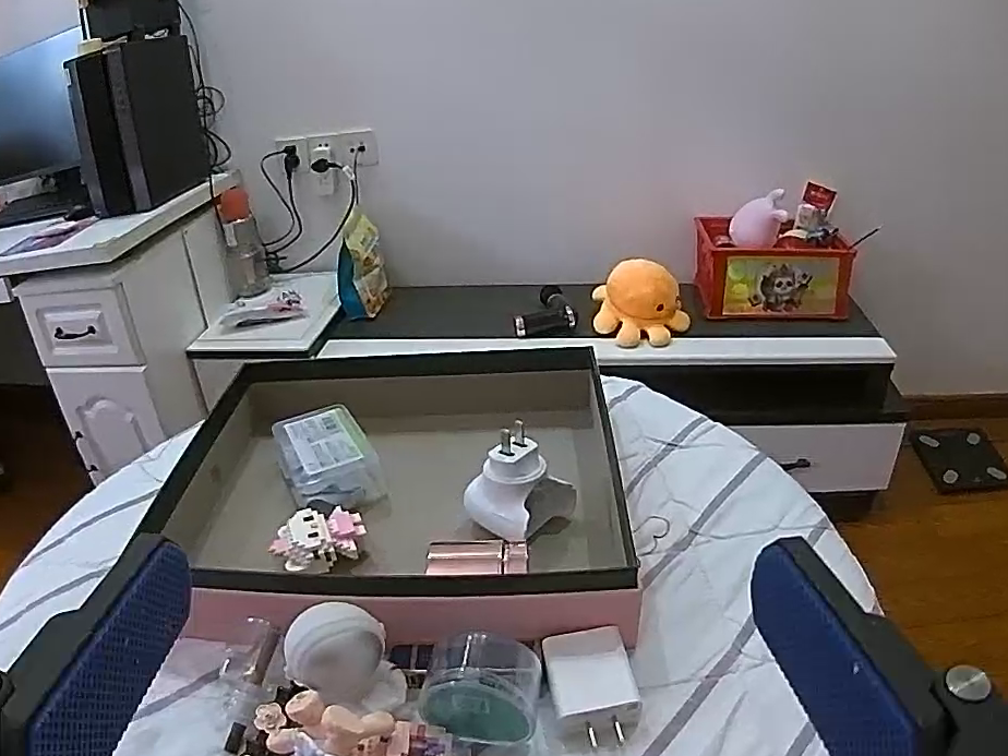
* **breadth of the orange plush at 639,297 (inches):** 6
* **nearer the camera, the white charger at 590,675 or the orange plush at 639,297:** white charger
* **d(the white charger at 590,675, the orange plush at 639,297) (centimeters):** 104
